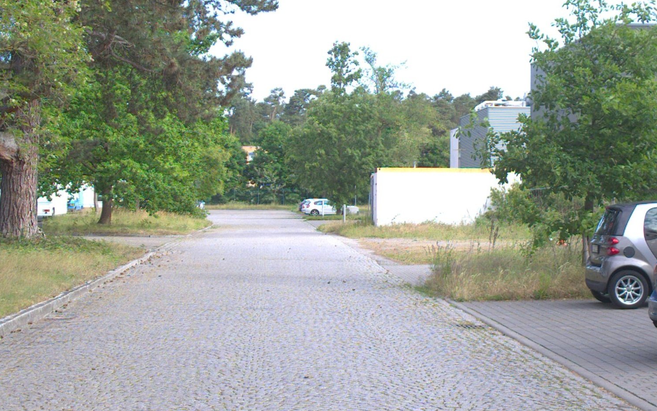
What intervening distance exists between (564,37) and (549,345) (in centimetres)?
1062

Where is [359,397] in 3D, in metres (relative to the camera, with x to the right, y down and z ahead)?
(0.24, 1.45, 11.45)

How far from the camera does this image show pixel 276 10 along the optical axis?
39972 mm

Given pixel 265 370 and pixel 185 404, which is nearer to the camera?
pixel 185 404

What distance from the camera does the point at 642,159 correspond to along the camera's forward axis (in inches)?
1033

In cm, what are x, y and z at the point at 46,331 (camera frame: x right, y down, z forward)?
(-336, 149, 1787)

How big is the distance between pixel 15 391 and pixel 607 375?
18.4 feet

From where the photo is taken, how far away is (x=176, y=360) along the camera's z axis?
1415cm

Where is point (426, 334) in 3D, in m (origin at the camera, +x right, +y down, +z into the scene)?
(1.15, 1.50, 17.62)

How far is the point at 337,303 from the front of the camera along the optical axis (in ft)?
73.1

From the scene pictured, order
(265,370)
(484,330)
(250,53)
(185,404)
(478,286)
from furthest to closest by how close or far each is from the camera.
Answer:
(250,53) > (478,286) > (484,330) > (265,370) > (185,404)

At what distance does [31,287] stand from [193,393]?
10.5 metres

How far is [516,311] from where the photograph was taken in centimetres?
2207

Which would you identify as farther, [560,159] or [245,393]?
[560,159]

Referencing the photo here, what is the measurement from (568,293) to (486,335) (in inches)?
265

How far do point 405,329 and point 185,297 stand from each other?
6.13 m

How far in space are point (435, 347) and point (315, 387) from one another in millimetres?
4061

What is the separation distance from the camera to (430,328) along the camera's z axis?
18474 mm

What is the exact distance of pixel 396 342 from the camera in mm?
16492

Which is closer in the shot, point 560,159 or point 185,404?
point 185,404

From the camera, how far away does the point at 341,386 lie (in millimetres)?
12260

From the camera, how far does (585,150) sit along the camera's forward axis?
2630 centimetres

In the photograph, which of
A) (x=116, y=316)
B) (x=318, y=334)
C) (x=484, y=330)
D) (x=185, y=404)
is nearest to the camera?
(x=185, y=404)
